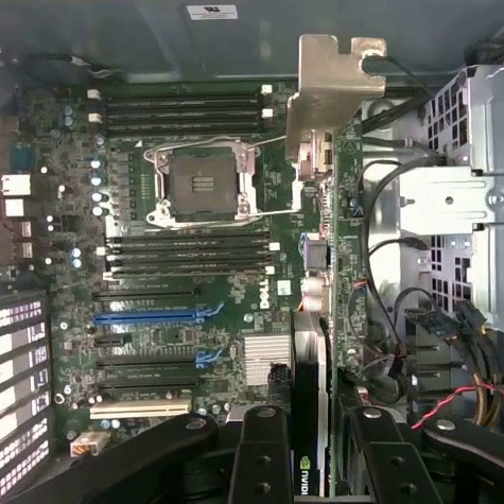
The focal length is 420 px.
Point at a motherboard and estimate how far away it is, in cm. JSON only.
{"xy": [162, 218], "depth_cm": 36.8}
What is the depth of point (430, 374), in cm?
31.2
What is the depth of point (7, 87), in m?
0.31
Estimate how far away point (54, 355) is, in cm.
37.3
